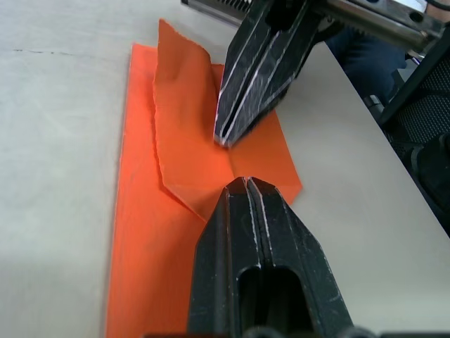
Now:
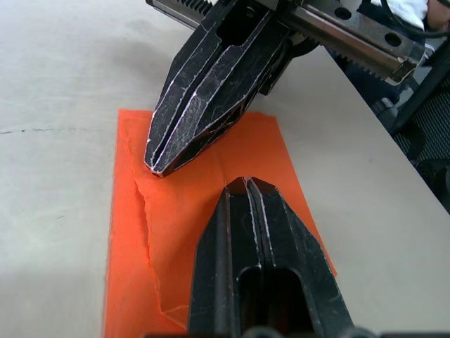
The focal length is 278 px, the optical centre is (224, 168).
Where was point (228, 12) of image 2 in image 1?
moved
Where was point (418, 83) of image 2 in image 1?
[405, 82]
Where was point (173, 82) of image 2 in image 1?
moved
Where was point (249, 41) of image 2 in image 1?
moved
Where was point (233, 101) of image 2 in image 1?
moved
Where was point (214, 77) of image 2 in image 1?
moved
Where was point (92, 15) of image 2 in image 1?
out of view
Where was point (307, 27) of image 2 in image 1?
moved
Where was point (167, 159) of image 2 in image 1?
moved
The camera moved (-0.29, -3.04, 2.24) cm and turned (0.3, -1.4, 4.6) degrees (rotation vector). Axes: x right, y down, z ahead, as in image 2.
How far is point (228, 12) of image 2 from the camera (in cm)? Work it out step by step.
In image 1: it moved, so can't triangulate
Depth by eye ≈ 10.2 cm
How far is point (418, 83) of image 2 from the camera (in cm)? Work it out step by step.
In image 1: (405, 82)
Lens distortion: too large to triangulate
Depth by eye ≈ 40.8 cm
